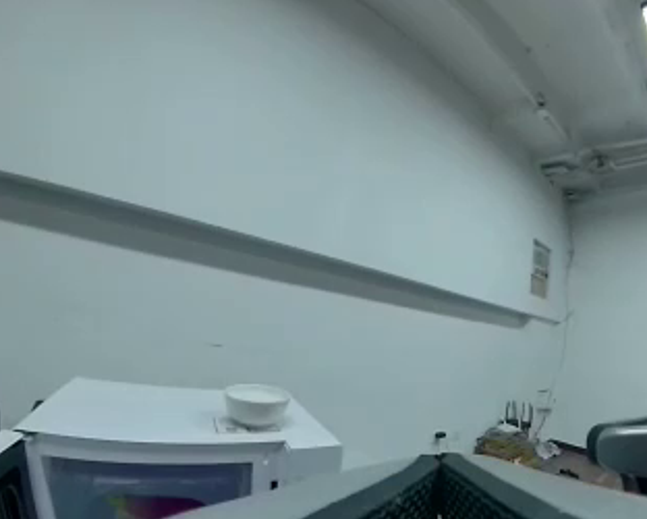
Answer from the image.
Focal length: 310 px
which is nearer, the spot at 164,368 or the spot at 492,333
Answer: spot at 164,368
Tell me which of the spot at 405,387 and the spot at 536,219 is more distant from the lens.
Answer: spot at 536,219
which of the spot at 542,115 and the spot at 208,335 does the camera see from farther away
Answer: spot at 542,115
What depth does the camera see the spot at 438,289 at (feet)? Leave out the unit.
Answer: 6.3
